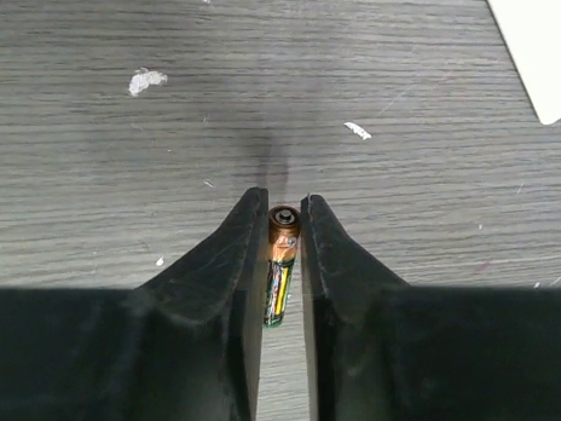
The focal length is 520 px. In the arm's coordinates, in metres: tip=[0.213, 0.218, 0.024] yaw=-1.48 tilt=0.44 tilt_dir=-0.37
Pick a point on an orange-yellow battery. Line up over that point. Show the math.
Orange-yellow battery: at (282, 213)
Spot straight below the gripper: (274, 176)
Offset right in the image ≈ 0.000 m
Offset up in the image ≈ -0.003 m
Image right, in the arm's axes = (cos(yaw), sin(yaw)) = (cos(-1.48), sin(-1.48)) = (0.091, -0.996)
Image up, in the arm's axes = (-sin(yaw), cos(yaw)) = (0.996, 0.091)
Move = offset right × image right + offset up × image up = 0.000 × (0.091, -0.996) + (-0.003) × (0.996, 0.091) = (-0.003, 0.000) m
Target = tip + move = (0.213, 0.218) + (-0.003, 0.000) = (0.210, 0.218) m
Length of the move = √((-0.003)² + 0.000²) = 0.003 m
Lined up to begin with (within 0.02 m)? 0.003 < 0.02, so yes
